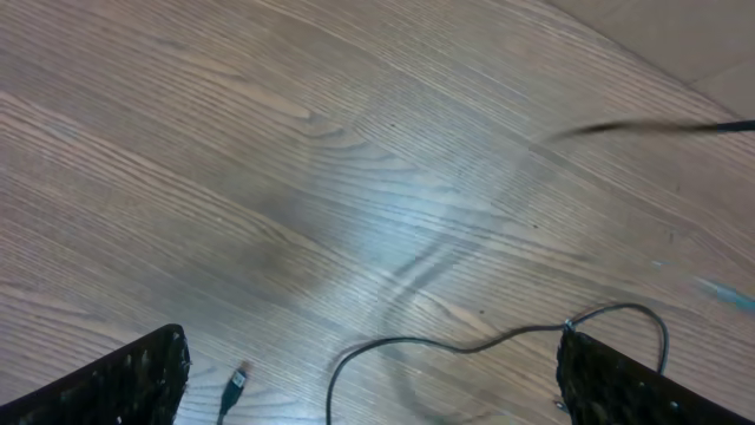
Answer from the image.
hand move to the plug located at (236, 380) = 149 mm left, 261 mm down and 210 mm forward
